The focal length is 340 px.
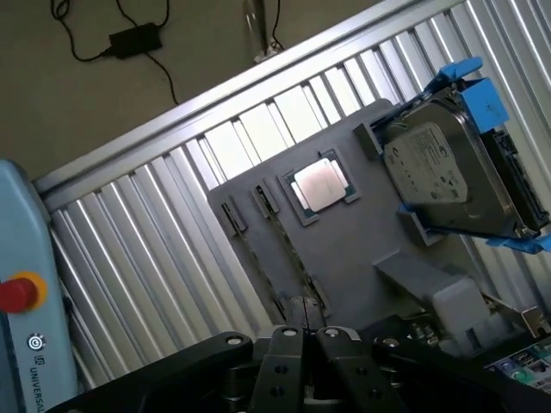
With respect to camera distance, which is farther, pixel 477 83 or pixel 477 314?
pixel 477 314

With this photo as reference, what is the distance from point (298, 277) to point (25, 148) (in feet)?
4.187

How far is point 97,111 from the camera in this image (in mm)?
1179

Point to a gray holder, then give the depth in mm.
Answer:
(344, 257), 340 mm

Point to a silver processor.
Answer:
(322, 184)

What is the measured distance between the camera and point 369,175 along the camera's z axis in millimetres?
336

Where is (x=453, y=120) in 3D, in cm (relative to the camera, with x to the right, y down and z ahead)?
(10.4, -5.3, 19.7)

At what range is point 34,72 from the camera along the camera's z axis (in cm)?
117.9

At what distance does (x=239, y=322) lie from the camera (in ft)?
1.151

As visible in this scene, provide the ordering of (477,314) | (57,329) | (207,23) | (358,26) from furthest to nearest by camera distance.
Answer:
(207,23), (358,26), (57,329), (477,314)

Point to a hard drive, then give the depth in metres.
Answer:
[448,172], 0.231 metres

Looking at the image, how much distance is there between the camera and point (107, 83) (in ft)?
3.850

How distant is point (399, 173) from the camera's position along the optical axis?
1.006 ft

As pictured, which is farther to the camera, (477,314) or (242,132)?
(242,132)

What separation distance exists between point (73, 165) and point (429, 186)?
33.6 cm

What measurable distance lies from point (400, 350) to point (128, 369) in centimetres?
34.3

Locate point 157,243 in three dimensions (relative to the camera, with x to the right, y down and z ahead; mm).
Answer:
(-121, 35, 349)

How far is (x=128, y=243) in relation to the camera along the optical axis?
35.0 centimetres

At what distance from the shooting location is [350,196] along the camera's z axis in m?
0.327

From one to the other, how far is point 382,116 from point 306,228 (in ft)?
0.413

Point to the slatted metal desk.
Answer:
(130,257)
